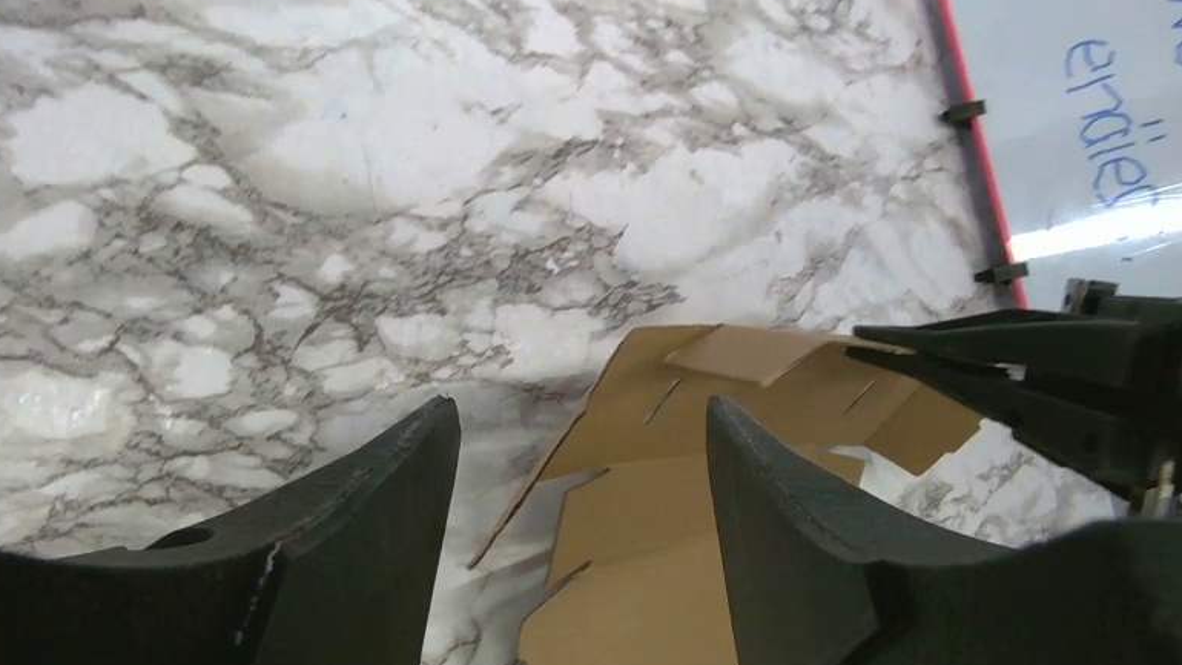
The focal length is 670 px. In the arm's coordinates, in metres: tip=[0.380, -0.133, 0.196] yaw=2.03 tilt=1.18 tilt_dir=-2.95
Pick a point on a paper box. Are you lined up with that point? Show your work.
Paper box: at (631, 627)
Going straight down, the gripper lands at: (371, 447)
Error right in the picture ~ 0.139 m
Error up in the picture ~ -0.089 m
Picture right, in the arm's axes = (cos(yaw), sin(yaw)) = (cos(2.03), sin(2.03)) = (-0.443, 0.896)
Picture up, in the arm's axes = (-sin(yaw), cos(yaw)) = (-0.896, -0.443)
Move = error right * picture right + error up * picture up = 0.139 * (-0.443, 0.896) + (-0.089) * (-0.896, -0.443) = (0.018, 0.164) m
New position = tip + move = (0.380, -0.133) + (0.018, 0.164) = (0.398, 0.031) m
Distance to move = sqrt(0.018**2 + 0.164**2) = 0.165 m
Lined up (within 0.02 m)? 0.165 >= 0.02, so no
